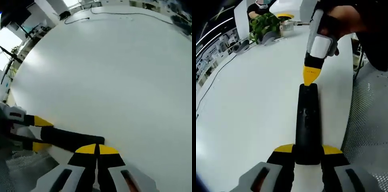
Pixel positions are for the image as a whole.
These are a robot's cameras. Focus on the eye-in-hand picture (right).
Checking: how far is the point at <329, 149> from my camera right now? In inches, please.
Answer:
3.1 in
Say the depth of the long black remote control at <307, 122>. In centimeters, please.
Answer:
11.4 cm
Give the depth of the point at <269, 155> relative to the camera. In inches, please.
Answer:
4.5 in
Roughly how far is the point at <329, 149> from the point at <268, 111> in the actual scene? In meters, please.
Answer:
0.131 m
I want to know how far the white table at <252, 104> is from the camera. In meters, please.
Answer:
0.186 m
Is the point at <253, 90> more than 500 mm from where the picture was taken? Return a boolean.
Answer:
false
